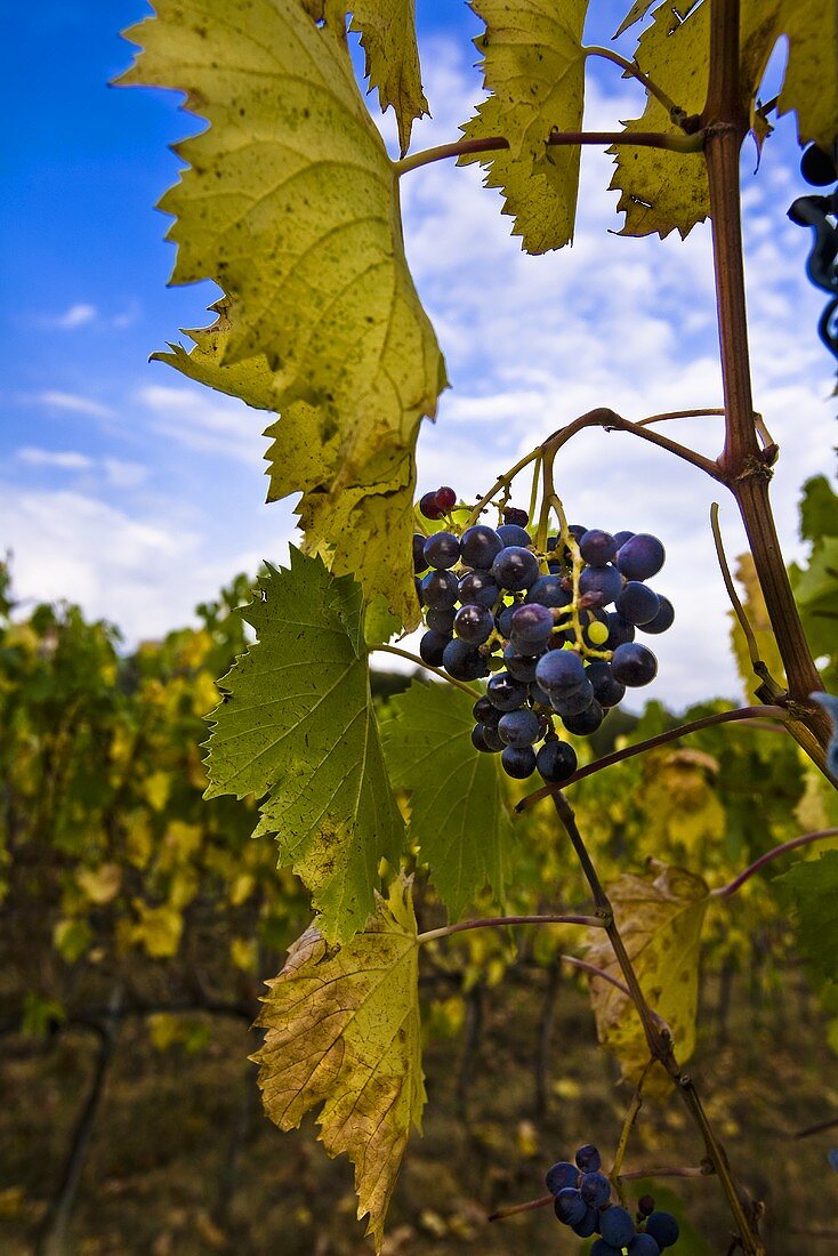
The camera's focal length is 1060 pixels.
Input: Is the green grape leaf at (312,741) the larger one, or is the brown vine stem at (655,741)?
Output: the green grape leaf
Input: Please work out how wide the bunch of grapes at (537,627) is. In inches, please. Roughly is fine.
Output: 3 inches
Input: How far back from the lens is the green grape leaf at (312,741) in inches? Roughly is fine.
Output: 13 inches
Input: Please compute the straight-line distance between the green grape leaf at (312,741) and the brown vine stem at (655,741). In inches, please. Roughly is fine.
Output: 4 inches
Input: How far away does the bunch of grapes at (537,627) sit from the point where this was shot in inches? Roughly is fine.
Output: 12 inches
